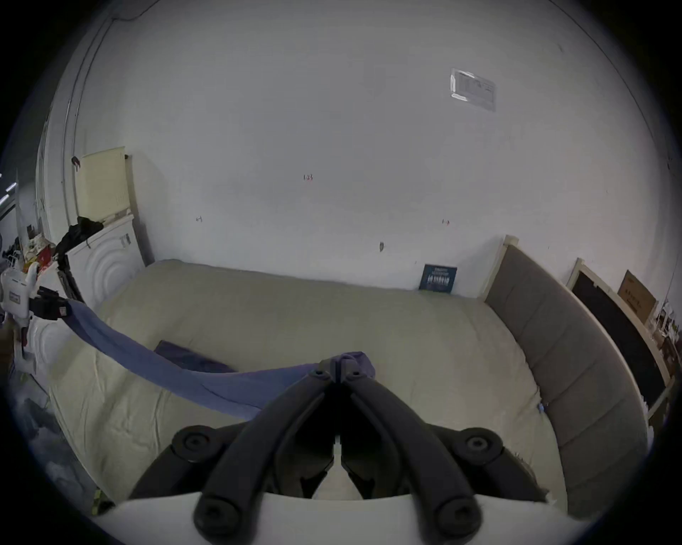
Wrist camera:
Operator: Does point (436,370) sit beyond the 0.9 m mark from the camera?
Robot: nope
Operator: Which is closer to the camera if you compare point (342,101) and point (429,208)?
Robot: point (342,101)
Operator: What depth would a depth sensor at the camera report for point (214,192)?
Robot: roughly 0.837 m
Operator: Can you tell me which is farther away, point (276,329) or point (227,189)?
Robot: point (227,189)
